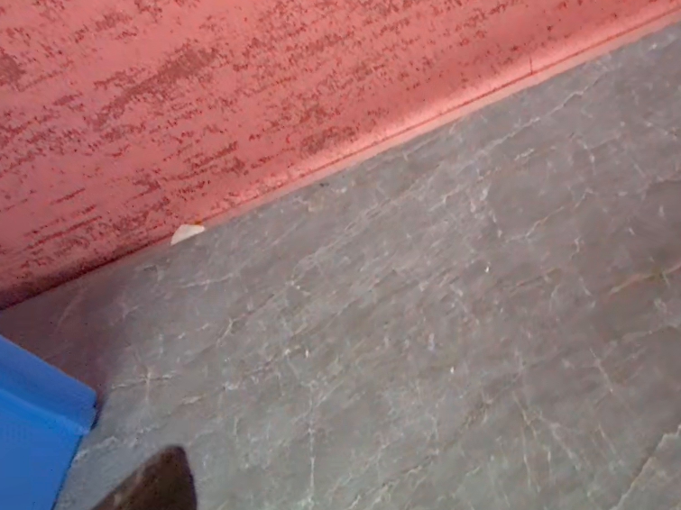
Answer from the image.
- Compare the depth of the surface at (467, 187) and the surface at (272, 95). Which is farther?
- the surface at (272, 95)
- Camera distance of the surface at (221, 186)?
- approx. 59 centimeters
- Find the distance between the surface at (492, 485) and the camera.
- approx. 31 centimeters
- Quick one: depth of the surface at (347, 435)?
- approx. 38 centimeters
